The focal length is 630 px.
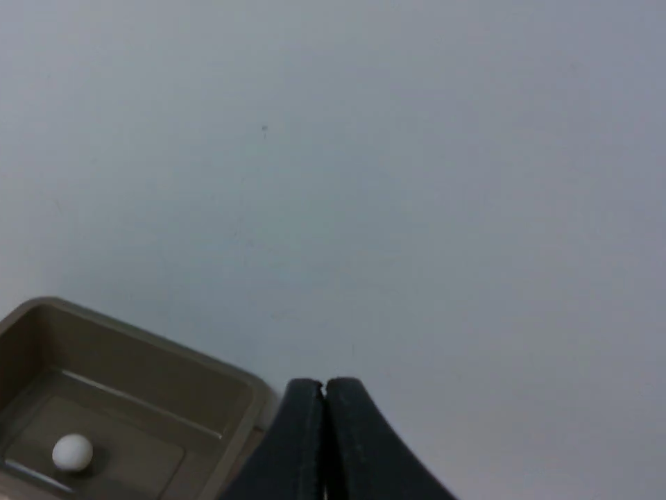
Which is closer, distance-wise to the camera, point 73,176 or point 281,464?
point 281,464

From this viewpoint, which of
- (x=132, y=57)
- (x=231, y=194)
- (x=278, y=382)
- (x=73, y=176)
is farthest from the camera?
(x=278, y=382)

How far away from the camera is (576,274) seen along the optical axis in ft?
1.559

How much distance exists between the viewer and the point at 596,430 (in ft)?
1.901

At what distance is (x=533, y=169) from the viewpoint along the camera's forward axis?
0.430 metres

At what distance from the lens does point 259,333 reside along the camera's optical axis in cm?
64.3

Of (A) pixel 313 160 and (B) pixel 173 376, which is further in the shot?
(B) pixel 173 376

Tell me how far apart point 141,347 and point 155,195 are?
8.53 inches

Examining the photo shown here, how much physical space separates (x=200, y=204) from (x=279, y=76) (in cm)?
15.7

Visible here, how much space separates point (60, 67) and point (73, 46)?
26mm

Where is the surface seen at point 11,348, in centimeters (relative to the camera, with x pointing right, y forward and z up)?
(-35.7, 68.4, -10.9)

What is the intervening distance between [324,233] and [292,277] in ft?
0.219

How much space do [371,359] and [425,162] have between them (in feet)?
0.762

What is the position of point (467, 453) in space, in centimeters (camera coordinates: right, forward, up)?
(13.8, 65.0, -20.8)

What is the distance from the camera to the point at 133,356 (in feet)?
2.341

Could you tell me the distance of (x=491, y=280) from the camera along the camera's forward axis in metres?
0.504

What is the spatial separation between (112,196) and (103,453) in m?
0.292

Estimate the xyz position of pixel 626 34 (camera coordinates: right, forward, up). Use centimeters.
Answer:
(16.8, 37.3, 12.4)

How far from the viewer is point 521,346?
54.0cm

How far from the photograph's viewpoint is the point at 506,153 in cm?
42.9

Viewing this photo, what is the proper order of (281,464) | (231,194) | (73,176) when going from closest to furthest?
(281,464)
(231,194)
(73,176)

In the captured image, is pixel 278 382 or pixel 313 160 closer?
pixel 313 160

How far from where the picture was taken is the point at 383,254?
0.521 m
